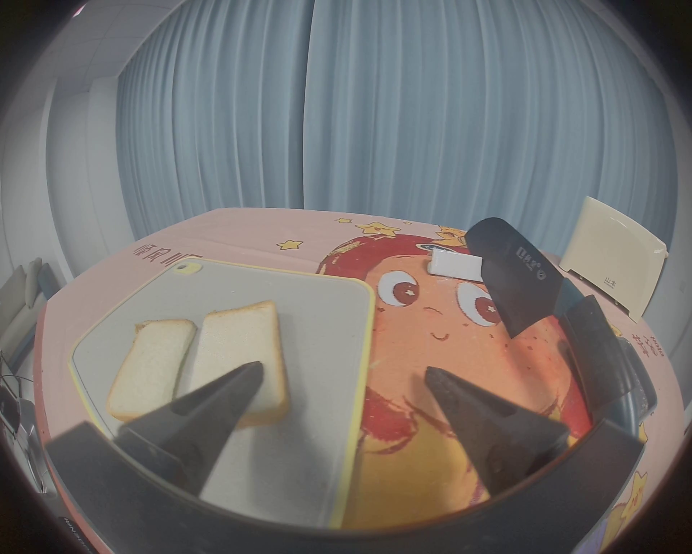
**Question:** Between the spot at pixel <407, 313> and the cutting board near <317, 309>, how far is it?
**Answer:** Measured in 3D, the distance from the cutting board near <317, 309> to the spot at pixel <407, 313> is 7.1cm.

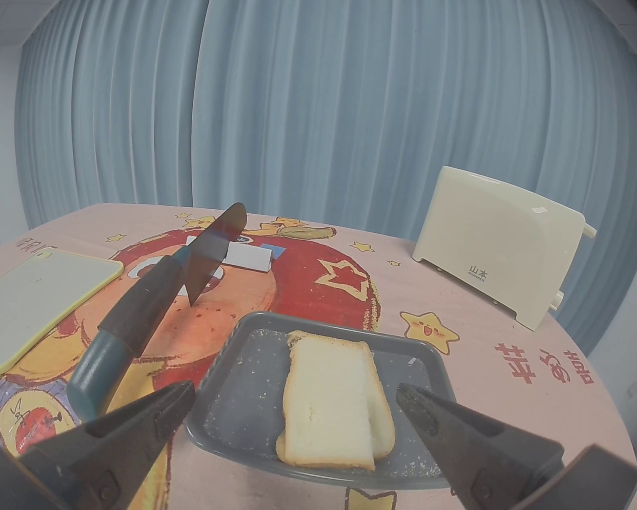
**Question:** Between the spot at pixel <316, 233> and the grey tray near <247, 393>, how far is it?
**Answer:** Measured in 3D, the distance from the grey tray near <247, 393> to the spot at pixel <316, 233> is 31.8cm.

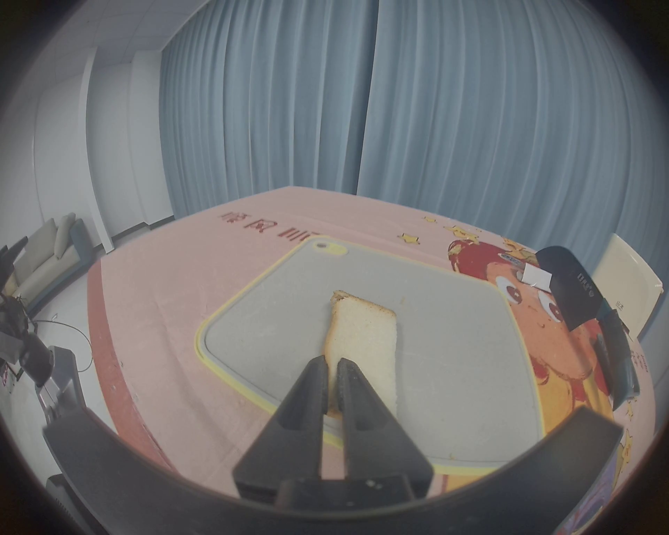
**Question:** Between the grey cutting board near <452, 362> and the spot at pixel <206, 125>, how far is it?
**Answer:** Measured in 3D, the distance from the spot at pixel <206, 125> to the grey cutting board near <452, 362> is 211.0cm.

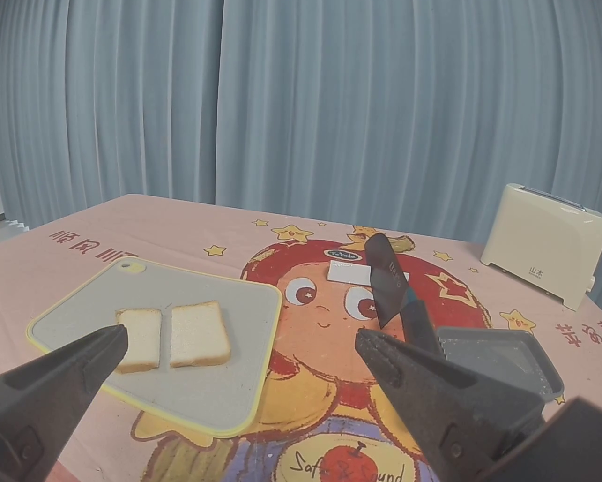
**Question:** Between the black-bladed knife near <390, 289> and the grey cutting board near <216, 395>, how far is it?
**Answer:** Measured in 3D, the distance from the grey cutting board near <216, 395> to the black-bladed knife near <390, 289> is 21.0cm.

